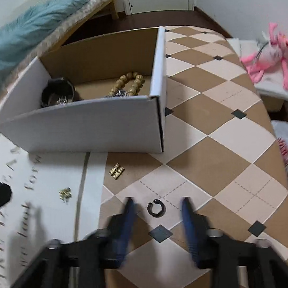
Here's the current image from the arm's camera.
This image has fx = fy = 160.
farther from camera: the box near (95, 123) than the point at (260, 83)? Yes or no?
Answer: no
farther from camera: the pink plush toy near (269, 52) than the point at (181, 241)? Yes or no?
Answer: yes
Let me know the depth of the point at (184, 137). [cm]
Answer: 15.3
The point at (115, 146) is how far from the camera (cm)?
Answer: 14.5
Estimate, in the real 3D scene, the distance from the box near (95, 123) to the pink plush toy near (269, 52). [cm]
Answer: 79.2
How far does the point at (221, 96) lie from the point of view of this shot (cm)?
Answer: 17.3
